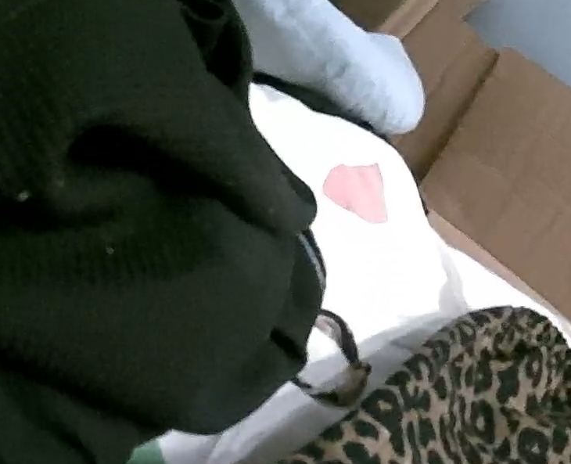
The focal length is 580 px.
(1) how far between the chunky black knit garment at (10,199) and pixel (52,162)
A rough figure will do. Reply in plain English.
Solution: Around 1 centimetre.
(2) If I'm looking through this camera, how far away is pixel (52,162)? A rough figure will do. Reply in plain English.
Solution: I'd say 9 centimetres.
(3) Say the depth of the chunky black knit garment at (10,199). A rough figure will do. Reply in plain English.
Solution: The camera is 9 centimetres from the chunky black knit garment at (10,199).
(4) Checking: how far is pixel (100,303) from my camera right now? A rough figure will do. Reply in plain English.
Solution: It's roughly 11 centimetres from the lens.
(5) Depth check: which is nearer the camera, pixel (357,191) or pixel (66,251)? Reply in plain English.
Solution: Pixel (66,251), by the look of it.
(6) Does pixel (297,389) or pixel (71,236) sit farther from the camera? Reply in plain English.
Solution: Farther: pixel (297,389)
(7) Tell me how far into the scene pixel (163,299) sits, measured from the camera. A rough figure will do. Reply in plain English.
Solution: 12 centimetres or so.
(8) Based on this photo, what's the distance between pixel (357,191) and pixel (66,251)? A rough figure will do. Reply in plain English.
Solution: 33 centimetres or so.
